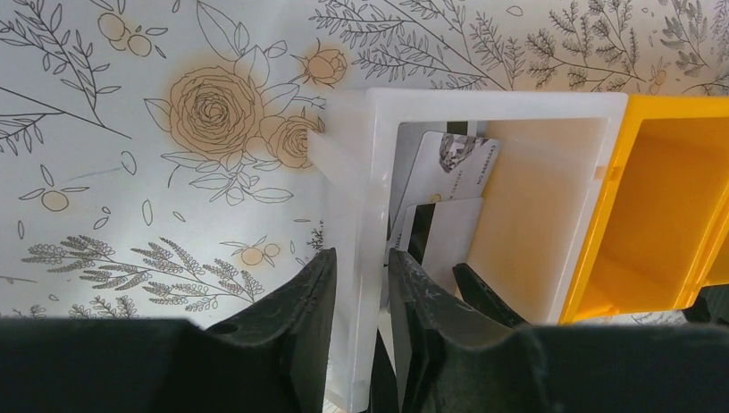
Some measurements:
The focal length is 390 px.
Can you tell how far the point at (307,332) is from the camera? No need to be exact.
The depth is 79 mm.
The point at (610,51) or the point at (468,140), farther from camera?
The point at (610,51) is more distant.
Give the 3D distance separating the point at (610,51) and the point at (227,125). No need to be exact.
It comes to 247 mm.
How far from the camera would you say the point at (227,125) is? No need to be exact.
I'd estimate 179 mm.
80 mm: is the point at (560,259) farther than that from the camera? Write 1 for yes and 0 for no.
1
